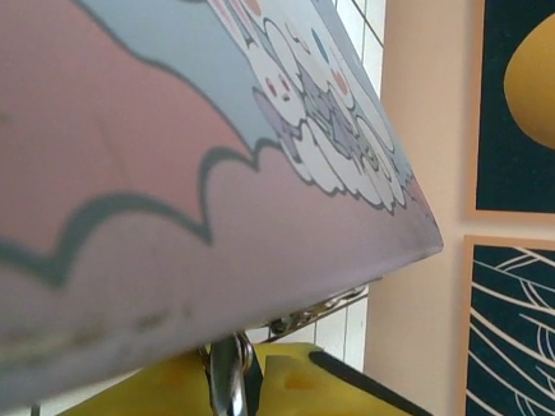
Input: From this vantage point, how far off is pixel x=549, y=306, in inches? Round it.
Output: 24
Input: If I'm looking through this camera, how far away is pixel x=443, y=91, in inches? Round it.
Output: 26
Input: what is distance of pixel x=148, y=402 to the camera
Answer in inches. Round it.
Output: 3
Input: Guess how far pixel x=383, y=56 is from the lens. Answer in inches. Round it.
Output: 27
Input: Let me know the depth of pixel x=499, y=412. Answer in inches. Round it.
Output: 24
